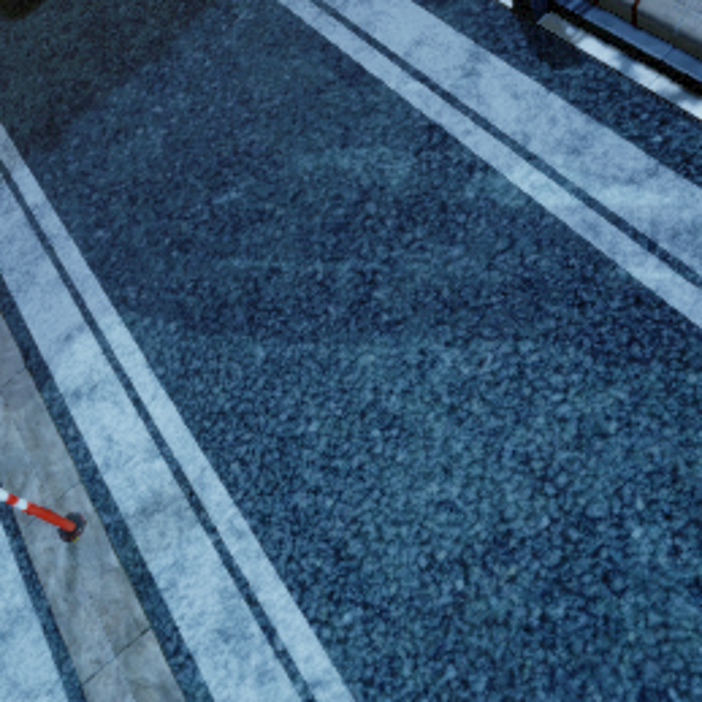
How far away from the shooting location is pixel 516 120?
618 centimetres

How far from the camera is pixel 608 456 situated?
4.92 metres

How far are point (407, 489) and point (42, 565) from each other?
262cm

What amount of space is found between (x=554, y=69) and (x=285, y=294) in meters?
2.56

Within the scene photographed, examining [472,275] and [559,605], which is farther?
[472,275]

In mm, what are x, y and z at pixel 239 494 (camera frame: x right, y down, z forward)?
(-728, 905, 5661)

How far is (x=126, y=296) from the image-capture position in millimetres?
6829

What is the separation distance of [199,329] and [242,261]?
62 cm

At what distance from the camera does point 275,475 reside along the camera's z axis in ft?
18.5

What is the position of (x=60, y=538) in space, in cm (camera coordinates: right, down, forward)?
(-200, 126, 599)

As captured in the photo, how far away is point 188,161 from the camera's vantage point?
7.27m

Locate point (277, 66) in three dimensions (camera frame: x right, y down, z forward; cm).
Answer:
(-65, -251, 740)

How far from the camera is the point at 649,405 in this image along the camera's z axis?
16.3 ft

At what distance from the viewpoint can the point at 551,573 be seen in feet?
15.6

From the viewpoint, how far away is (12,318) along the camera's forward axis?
7240 millimetres

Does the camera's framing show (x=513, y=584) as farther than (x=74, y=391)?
No

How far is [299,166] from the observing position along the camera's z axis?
6.76 meters

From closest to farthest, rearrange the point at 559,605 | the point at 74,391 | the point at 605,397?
the point at 559,605 → the point at 605,397 → the point at 74,391

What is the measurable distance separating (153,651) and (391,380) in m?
2.20

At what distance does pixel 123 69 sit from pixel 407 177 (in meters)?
3.58

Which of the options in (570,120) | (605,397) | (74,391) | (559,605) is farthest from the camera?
(74,391)

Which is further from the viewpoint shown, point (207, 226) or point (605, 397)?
point (207, 226)

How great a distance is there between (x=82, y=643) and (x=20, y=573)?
82 centimetres
